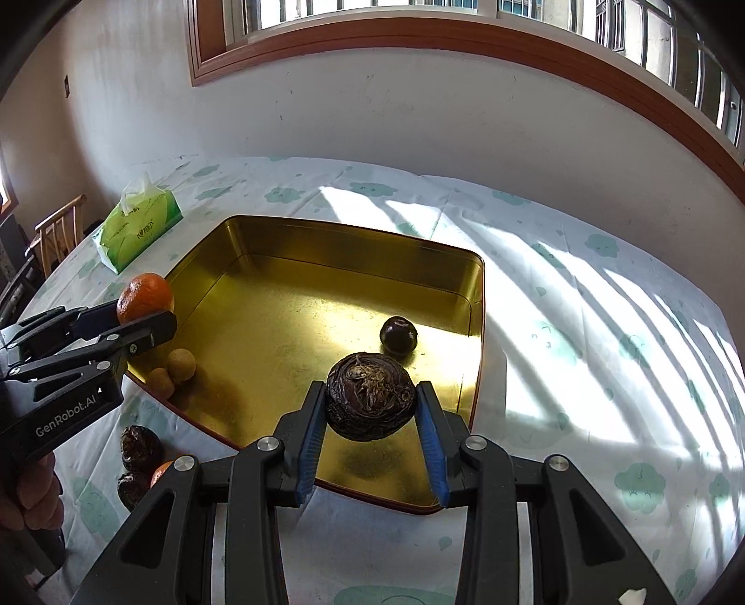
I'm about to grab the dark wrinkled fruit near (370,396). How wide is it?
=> 36 mm.
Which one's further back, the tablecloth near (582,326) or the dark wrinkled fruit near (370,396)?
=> The tablecloth.
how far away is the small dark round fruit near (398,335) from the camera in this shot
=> 191 mm.
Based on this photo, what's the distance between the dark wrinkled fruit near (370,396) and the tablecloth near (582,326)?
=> 231 mm.
